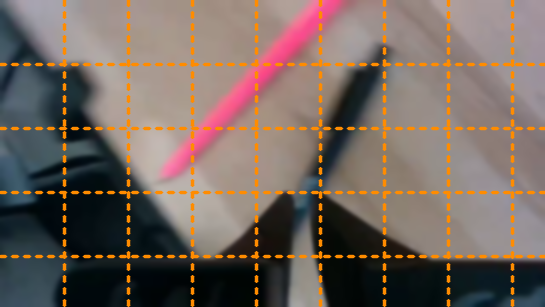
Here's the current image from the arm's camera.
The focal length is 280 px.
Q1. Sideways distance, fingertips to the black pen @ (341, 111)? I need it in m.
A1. Estimate: 0.020 m right.

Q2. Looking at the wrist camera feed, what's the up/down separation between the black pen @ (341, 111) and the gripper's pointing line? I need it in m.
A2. 0.031 m up in the wrist view.

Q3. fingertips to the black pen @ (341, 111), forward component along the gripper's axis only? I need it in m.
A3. Roughly 0.025 m ahead of the tips.

